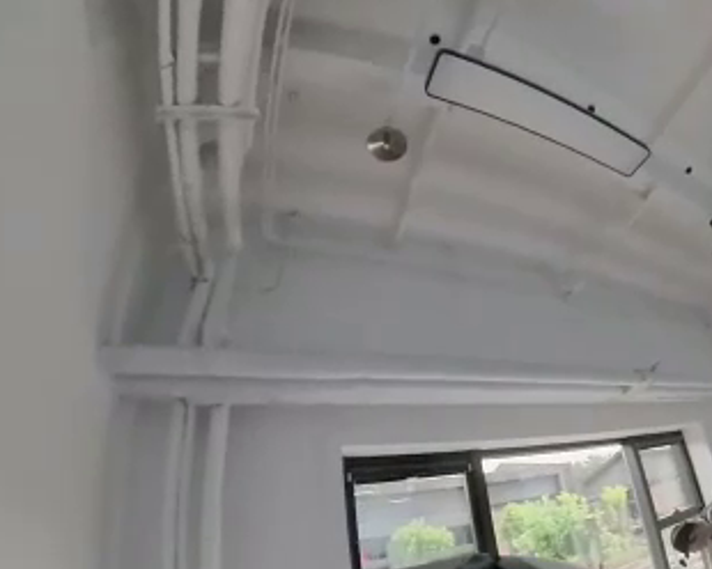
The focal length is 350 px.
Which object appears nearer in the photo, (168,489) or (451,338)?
(168,489)

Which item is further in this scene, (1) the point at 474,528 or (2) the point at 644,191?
(2) the point at 644,191

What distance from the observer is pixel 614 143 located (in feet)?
4.480

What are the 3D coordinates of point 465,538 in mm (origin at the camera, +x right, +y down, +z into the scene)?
(575, 1534, 1671)

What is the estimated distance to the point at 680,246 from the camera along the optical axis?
227.4 centimetres

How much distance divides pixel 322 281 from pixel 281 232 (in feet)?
1.508

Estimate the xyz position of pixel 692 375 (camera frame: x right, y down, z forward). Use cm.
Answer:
(254.4, 54.7, 178.8)

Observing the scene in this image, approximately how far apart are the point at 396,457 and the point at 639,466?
82.09 inches

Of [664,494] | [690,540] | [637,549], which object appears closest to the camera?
[690,540]

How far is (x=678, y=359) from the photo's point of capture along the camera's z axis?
239.5 centimetres

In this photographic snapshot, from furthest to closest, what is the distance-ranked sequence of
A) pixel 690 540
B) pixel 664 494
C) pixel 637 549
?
1. pixel 664 494
2. pixel 637 549
3. pixel 690 540

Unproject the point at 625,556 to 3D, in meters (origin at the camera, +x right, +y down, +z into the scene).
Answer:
(1.898, 1.977, 1.491)

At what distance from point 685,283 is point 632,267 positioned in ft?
2.728

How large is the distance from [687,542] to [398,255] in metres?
2.666

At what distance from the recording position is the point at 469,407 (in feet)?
6.633

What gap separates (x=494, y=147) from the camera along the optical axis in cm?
205.5

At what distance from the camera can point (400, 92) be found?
5.792ft

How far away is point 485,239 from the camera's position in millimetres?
2561

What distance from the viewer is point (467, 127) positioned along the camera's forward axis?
1989mm

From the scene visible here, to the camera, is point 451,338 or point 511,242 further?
point 511,242

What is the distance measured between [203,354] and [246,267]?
33.09 inches

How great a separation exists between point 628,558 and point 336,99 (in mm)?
3663

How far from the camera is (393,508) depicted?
70.26 inches
